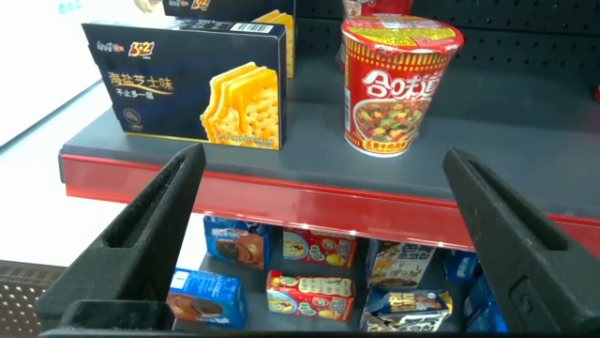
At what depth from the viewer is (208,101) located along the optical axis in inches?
12.85

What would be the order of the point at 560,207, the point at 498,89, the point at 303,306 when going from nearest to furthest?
the point at 560,207, the point at 498,89, the point at 303,306

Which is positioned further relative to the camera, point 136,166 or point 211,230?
point 211,230

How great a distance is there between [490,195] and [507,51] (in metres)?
0.556

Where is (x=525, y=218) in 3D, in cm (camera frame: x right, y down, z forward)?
(6.7, 1.3, 9.0)

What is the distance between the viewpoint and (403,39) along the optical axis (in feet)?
0.852

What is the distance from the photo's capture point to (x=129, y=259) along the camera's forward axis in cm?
7.4

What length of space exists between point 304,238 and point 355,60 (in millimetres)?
497

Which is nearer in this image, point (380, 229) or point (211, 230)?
point (380, 229)

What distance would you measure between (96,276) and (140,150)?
1.005 feet

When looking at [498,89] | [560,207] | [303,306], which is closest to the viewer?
[560,207]

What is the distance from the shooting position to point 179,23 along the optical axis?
299 mm

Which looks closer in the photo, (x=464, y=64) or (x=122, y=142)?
(x=122, y=142)

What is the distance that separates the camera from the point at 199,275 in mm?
605

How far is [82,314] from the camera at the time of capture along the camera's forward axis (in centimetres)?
6.0

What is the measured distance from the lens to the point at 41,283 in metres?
0.286

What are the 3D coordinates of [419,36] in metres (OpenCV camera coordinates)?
(0.106, -0.122, 0.268)

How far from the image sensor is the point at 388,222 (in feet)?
1.010

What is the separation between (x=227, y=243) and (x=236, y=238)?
0.035m

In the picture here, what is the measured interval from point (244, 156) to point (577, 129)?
408 mm

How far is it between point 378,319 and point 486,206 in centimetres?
48.1

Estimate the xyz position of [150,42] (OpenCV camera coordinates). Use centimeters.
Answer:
(-14.8, -13.0, 30.0)

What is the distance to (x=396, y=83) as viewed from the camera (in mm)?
273
